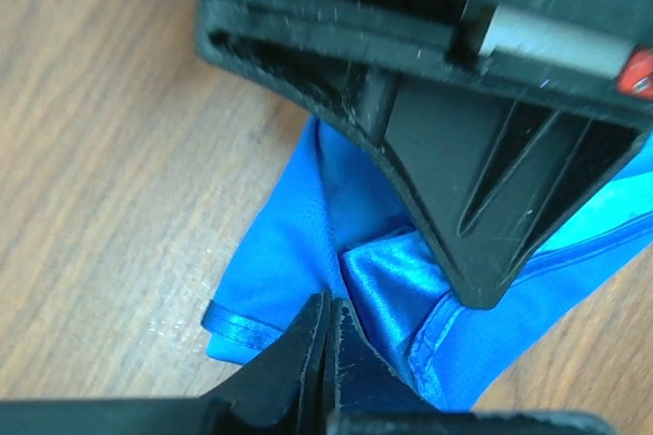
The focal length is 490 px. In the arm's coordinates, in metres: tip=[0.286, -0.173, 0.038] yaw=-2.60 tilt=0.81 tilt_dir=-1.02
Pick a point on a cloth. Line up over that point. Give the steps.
Cloth: pixel (332, 230)
Spot straight below the gripper: (334, 293)
Error right in the image ≈ -0.001 m
Error up in the image ≈ 0.024 m
Image right, in the arm's axes = (cos(yaw), sin(yaw)) = (cos(-2.60), sin(-2.60)) = (-0.857, -0.516)
Image up, in the arm's axes = (-sin(yaw), cos(yaw)) = (0.516, -0.857)
Move = error right × image right + error up × image up = -0.001 × (-0.857, -0.516) + 0.024 × (0.516, -0.857) = (0.013, -0.020) m
Target = tip + move = (0.286, -0.173) + (0.013, -0.020) = (0.299, -0.193) m
Distance to move = √(0.013² + (-0.020)²) = 0.024 m
Lined up to begin with (within 0.02 m)? 0.024 ≥ 0.02, so no
